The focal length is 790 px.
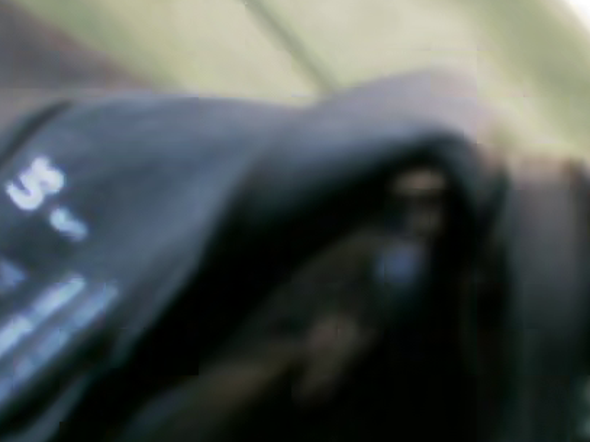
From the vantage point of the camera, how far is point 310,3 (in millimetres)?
360

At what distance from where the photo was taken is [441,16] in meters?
0.381

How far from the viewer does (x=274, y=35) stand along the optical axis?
34.6 centimetres

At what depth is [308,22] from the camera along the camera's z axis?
35.5 centimetres

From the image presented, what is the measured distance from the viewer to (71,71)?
0.961 feet
